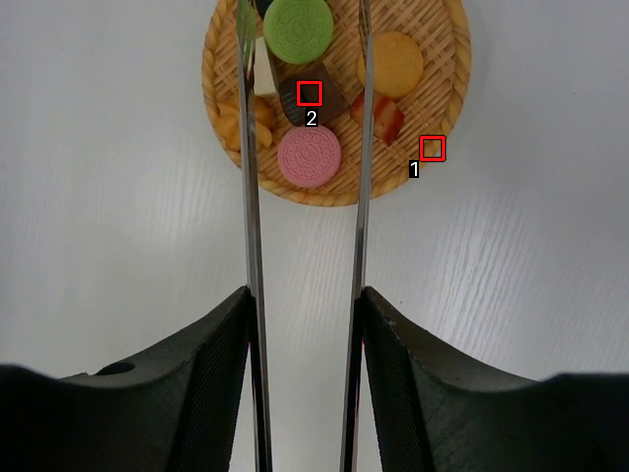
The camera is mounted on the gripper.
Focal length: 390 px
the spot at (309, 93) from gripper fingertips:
153 mm
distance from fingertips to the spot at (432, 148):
146 mm
